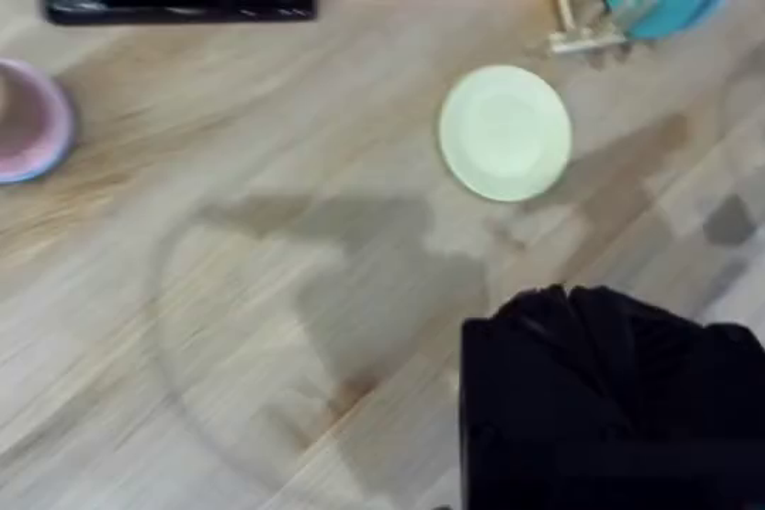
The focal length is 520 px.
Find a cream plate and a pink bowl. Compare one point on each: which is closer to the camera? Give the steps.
Cream plate: pixel (506, 131), depth: about 43.6 cm
Pink bowl: pixel (29, 119), depth: about 33.7 cm
Comparison: 33.7 < 43.6
Closer to the camera: pink bowl
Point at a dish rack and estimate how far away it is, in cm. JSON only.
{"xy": [584, 38], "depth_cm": 44.3}
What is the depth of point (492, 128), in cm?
43.3
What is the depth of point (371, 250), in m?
0.41
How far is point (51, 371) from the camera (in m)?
0.35
